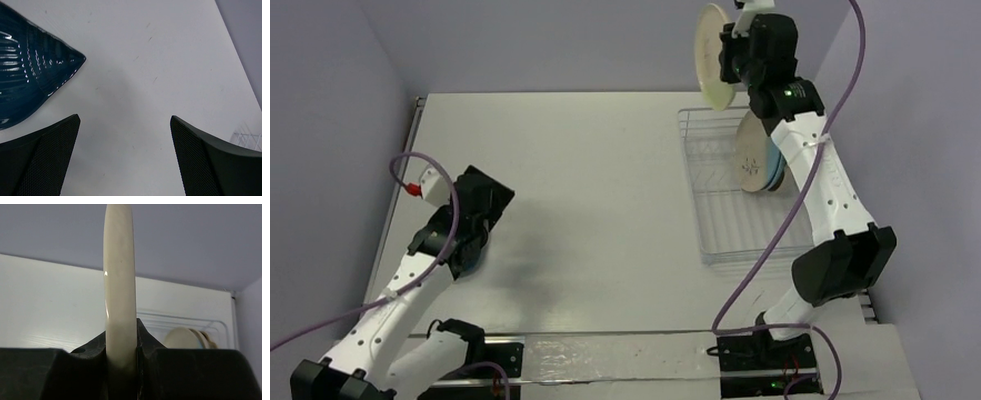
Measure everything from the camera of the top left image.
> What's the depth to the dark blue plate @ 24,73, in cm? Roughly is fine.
It's 22 centimetres away.
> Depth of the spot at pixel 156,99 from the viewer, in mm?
Roughly 358 millimetres from the viewpoint.
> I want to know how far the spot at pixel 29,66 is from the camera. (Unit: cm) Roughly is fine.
It's about 22 centimetres away.
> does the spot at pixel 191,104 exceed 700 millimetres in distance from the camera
no
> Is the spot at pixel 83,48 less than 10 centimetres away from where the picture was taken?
no
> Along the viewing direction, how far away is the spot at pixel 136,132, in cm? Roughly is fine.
Somewhere near 33 centimetres.
